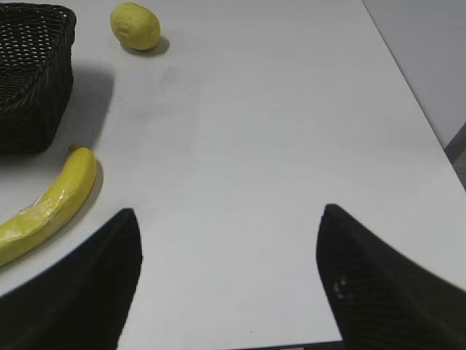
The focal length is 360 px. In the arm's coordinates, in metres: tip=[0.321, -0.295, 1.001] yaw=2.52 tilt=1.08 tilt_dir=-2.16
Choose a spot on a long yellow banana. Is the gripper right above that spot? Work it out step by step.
Long yellow banana: pixel (51, 208)
Where the gripper would land: below the picture
Gap right in the picture ~ -0.182 m
Gap up in the picture ~ 0.128 m
Picture right, in the arm's axes = (cos(yaw), sin(yaw)) = (cos(2.52), sin(2.52)) = (-0.813, 0.582)
Picture up, in the arm's axes = (-sin(yaw), cos(yaw)) = (-0.582, -0.813)
Move = gap right * picture right + gap up * picture up = -0.182 * (-0.813, 0.582) + 0.128 * (-0.582, -0.813) = (0.073, -0.210) m
Target = tip + move = (0.321, -0.295) + (0.073, -0.210) = (0.394, -0.505) m
Length of the move = sqrt(0.073**2 + (-0.210)**2) = 0.222 m
Lined up (within 0.02 m)? 0.222 >= 0.02, so no
